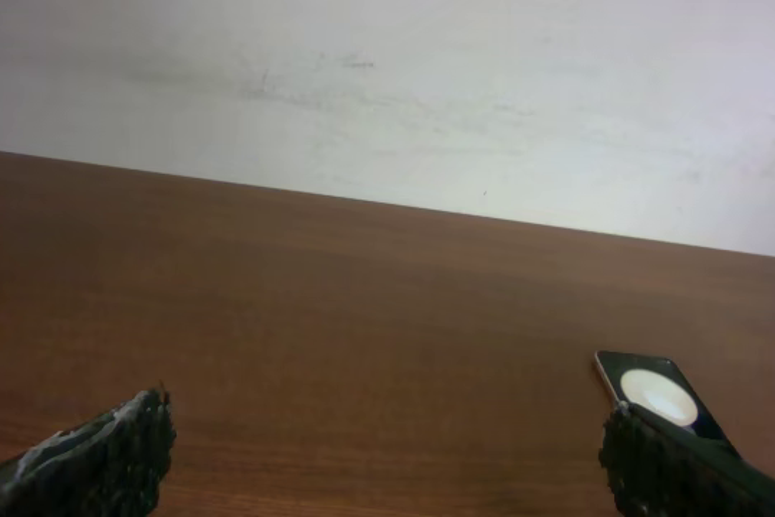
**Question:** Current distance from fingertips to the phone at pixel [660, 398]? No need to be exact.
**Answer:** 34 cm

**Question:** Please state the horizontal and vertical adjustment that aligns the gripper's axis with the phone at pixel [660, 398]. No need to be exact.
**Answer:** right by 20 cm, down by 18 cm

